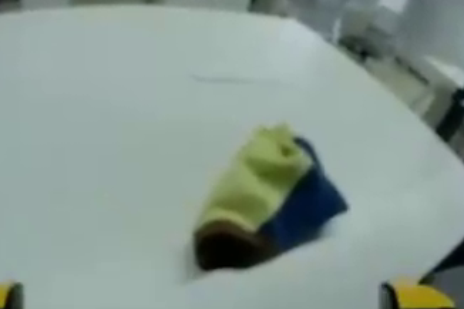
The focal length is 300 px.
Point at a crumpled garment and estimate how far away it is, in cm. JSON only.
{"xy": [268, 200], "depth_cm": 37.4}
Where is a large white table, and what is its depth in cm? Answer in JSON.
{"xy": [17, 168], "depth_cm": 39.1}
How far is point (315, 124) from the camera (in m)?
0.630
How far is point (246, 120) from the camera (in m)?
0.587
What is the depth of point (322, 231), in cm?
41.5
